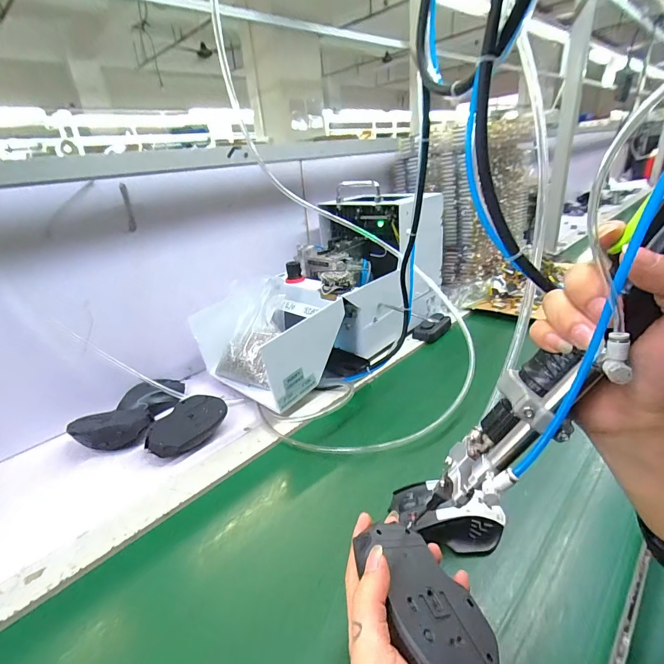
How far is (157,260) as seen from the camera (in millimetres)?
665

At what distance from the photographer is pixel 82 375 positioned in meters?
0.617

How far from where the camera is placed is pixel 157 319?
2.259 feet

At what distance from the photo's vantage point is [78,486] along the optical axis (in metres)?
0.508

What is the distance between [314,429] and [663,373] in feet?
1.446

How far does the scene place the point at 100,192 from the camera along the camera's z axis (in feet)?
1.853

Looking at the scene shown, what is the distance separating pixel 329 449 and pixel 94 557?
11.31 inches

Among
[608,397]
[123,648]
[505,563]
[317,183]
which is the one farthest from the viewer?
[317,183]

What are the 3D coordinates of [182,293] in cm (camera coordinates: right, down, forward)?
(-28.4, -7.4, 71.6)

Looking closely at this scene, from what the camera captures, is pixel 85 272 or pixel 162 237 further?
pixel 162 237

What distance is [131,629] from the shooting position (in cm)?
33.2

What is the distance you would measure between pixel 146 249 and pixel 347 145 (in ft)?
1.711

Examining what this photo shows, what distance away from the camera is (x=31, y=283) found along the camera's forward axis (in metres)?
0.524

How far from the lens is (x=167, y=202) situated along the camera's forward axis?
2.101 ft

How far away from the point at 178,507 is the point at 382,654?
329mm

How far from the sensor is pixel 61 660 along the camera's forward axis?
320 mm

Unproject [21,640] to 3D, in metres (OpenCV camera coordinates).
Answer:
(-0.279, 0.276, 0.337)

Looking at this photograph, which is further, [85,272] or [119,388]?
[119,388]

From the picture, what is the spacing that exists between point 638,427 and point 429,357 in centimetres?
54.2

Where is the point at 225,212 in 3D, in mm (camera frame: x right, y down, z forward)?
(-203, -228, 717)

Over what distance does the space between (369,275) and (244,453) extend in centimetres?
38.5

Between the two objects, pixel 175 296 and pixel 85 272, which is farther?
pixel 175 296

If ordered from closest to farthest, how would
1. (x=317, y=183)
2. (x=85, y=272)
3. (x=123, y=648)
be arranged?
(x=123, y=648) → (x=85, y=272) → (x=317, y=183)
